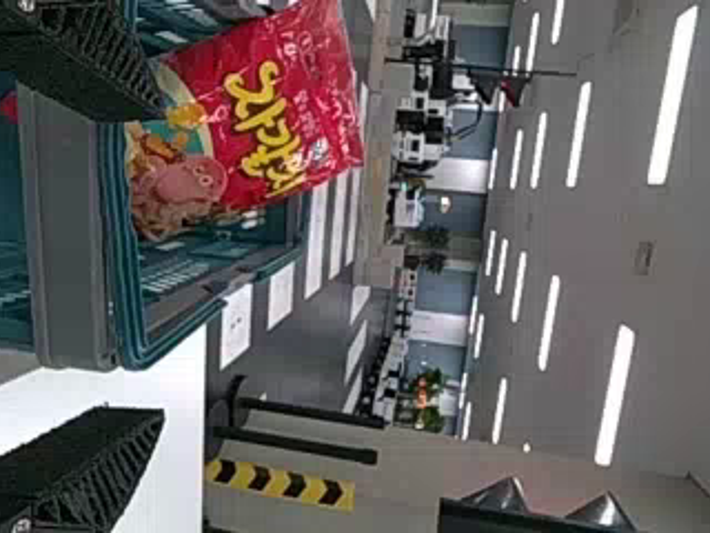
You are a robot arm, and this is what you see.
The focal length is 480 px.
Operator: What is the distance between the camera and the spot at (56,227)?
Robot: 19 centimeters
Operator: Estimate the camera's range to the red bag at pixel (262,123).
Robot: 37 centimeters
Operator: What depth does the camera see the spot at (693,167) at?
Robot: 324 centimeters
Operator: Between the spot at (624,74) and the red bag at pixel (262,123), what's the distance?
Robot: 542 centimeters
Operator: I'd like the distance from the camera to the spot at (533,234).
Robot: 804 centimeters
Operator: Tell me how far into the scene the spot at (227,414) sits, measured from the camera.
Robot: 263 centimeters
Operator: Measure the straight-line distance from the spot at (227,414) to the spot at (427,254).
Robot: 1110 centimeters
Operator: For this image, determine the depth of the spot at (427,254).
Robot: 1334 centimeters
